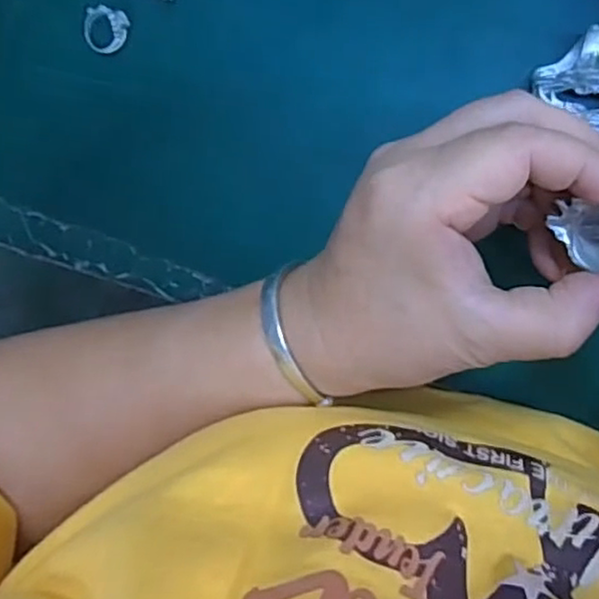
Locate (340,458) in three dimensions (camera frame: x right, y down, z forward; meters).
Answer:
(0.013, 0.045, 0.197)

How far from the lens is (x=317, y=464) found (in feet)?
0.643

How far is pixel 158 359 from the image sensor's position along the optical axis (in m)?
0.236

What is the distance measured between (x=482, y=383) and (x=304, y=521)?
0.471ft

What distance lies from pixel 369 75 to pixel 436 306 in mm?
133

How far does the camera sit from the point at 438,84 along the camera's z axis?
10.56 inches

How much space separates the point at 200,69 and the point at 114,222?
0.282ft

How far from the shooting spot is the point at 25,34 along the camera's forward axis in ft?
1.056

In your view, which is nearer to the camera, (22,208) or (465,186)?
(465,186)

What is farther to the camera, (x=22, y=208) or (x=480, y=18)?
(x=22, y=208)

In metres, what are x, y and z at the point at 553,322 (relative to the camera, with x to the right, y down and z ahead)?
(0.074, 0.006, 0.183)

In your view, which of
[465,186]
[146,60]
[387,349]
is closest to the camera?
[465,186]

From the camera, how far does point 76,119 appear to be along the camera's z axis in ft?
1.072

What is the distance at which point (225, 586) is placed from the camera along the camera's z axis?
164 millimetres

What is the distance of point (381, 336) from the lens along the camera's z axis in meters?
0.196

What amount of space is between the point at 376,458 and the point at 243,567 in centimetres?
5.0

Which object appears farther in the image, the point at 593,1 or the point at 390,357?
the point at 593,1

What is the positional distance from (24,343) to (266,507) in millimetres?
126

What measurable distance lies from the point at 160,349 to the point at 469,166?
124mm

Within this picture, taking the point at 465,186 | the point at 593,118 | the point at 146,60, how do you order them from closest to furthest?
the point at 465,186 < the point at 593,118 < the point at 146,60

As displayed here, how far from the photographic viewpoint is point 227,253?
0.311 metres

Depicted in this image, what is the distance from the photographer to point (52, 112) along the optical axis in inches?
12.95

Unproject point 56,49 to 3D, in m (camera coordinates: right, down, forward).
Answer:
(-0.116, -0.122, 0.320)
